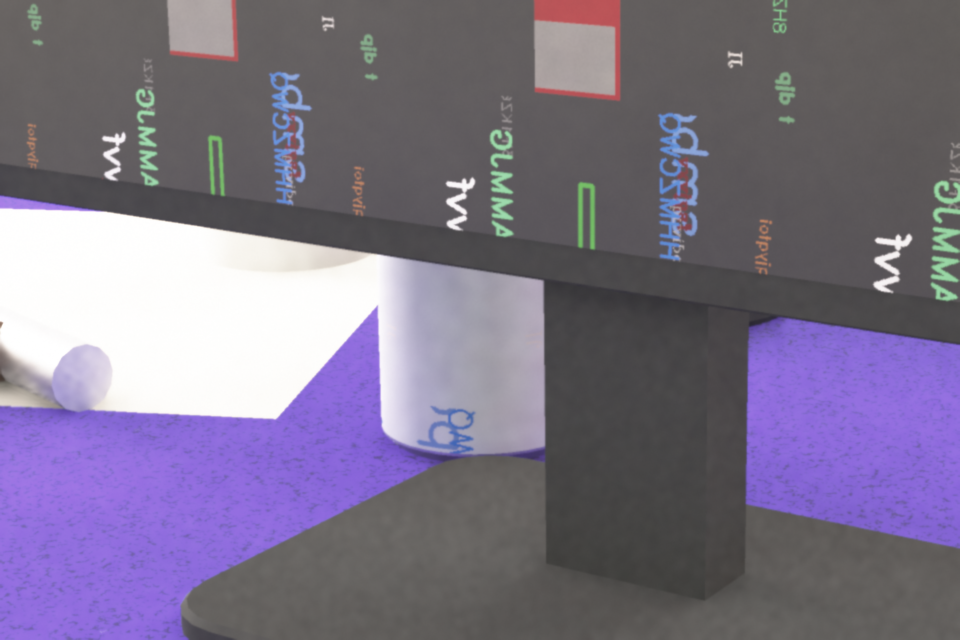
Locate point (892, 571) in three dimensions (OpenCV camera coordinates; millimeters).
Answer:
(124, 76, 686)

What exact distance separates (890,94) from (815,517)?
0.698 ft

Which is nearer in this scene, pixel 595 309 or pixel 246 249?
pixel 595 309

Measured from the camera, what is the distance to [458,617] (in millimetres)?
659

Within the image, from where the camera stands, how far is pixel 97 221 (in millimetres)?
1184

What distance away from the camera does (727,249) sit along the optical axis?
0.623 meters

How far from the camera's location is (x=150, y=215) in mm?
742

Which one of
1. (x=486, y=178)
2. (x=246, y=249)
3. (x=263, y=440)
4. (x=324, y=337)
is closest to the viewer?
(x=486, y=178)

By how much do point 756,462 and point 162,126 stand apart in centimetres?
24.3

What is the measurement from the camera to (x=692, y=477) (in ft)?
2.163

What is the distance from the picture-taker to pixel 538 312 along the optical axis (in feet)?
2.631

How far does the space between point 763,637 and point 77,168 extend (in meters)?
0.279

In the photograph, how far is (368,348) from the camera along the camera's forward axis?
3.135 ft

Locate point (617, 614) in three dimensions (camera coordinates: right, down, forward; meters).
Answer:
(0.040, 0.085, 0.659)

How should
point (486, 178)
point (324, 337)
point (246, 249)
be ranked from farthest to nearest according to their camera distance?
point (246, 249) > point (324, 337) > point (486, 178)

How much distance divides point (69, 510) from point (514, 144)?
0.738ft

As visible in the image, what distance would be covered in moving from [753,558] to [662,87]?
0.160 m

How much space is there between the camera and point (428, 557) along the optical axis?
70.3 cm

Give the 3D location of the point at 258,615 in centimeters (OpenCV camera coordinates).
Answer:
(-6.4, 8.6, 66.2)

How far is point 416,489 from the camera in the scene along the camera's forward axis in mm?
762

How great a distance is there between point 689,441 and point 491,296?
0.506 ft

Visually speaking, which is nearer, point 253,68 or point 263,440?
point 253,68

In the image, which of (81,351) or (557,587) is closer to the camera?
(557,587)
